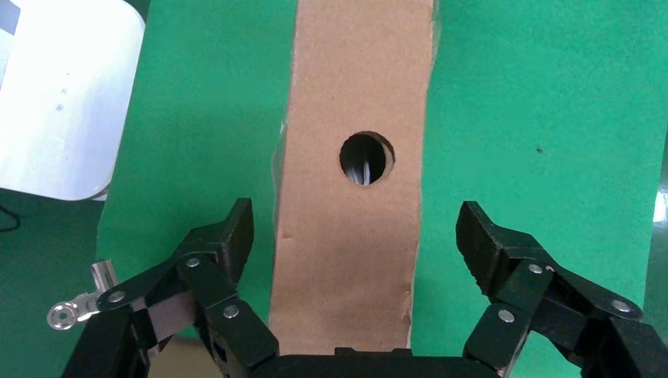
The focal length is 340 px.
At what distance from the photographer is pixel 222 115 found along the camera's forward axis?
37.3 centimetres

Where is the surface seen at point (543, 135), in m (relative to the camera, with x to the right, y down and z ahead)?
(0.234, -0.064, 0.385)

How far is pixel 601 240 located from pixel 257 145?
396 millimetres

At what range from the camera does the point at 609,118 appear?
385 mm

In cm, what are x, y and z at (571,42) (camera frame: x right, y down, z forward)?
(26.8, -17.2, 38.7)

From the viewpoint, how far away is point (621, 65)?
1.270ft

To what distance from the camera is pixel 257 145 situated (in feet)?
1.217

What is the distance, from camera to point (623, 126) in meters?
0.385

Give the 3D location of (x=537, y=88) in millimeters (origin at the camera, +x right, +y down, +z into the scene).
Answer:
(228, -118, 386)

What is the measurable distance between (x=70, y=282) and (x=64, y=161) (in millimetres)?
149

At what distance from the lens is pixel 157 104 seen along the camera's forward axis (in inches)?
14.72

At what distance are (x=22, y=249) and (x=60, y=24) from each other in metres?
0.282

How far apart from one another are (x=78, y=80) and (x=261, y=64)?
234 millimetres

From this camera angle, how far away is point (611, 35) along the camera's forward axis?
388 millimetres

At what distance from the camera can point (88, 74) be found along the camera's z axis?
1.357 ft

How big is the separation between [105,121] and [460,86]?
1.376ft

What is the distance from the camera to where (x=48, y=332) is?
1.377ft

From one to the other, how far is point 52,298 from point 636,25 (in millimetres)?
764
